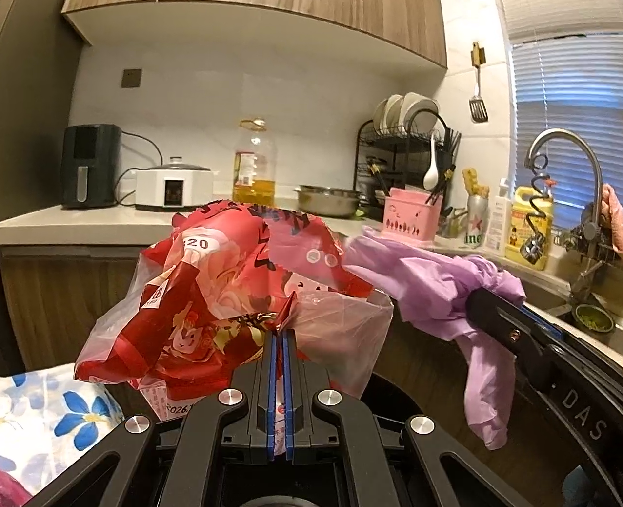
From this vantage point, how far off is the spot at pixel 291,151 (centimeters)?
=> 125.5
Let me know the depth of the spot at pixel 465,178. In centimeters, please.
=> 90.6
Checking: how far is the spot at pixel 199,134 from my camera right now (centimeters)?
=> 109.5
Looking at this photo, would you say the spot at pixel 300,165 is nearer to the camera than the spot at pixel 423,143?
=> No.
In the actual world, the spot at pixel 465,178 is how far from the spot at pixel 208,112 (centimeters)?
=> 102.3
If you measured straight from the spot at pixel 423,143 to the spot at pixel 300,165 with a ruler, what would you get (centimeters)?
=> 54.2
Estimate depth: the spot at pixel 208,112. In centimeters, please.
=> 108.7
